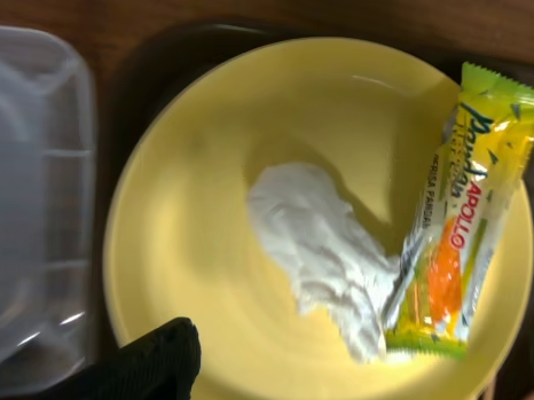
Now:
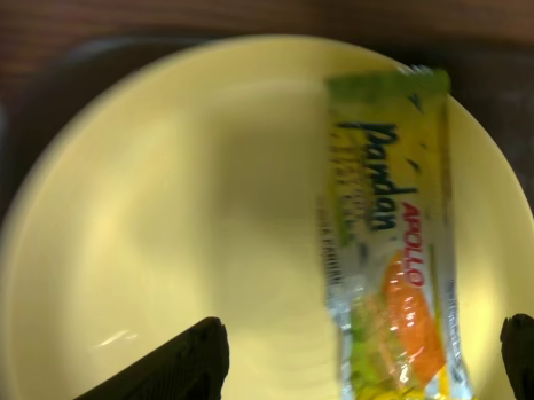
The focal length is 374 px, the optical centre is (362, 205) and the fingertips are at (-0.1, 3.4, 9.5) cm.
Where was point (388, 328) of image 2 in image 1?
[427, 274]
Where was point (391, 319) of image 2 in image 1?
[431, 267]
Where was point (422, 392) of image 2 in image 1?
[433, 328]
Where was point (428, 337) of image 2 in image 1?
[451, 288]
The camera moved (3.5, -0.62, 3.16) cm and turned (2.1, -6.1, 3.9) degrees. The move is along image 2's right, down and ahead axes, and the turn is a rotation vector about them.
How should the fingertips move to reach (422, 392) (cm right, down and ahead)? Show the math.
Match in image 1: (433, 328)
Lens distortion: small
Corrected for the turn = (433, 328) rotated by (-2.1, 6.1, -3.9) degrees = (486, 340)
Shift in x = 486 − 422 = 64 px
Pixels from centre = 486 − 362 = 124 px
Depth = (focal length × move right − pixels from centre × move ahead) ÷ shift = (374 × 3.5 − 124 × 3.16) ÷ 64 = (1309 − 391.84) ÷ 64 = 917.16 ÷ 64 = 14.3 cm
Right of the camera = (x − centre x) × depth ÷ focal length = (422 − 362) × 14.3 ÷ 374 = 2.3 cm
Down from the camera = (y − centre y) × depth ÷ focal length = (392 − 205) × 14.3 ÷ 374 = 7.1 cm
Offset = (right, down, depth) − fingertips = (2.3, 7.1, 14.3) − (-0.1, 3.4, 9.5) = (2.4, 3.7, 4.8) cm
Between the fingers? no
